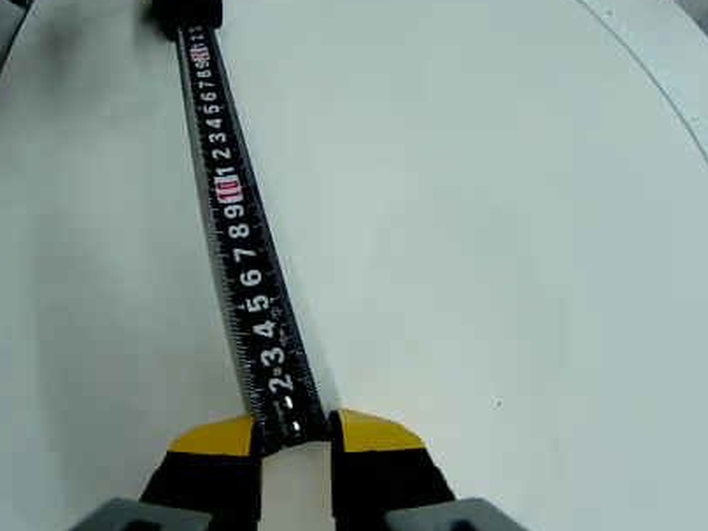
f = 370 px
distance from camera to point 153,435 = 12.0cm
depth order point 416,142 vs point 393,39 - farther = Point 393,39
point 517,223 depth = 16.7cm
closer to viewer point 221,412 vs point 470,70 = Point 221,412
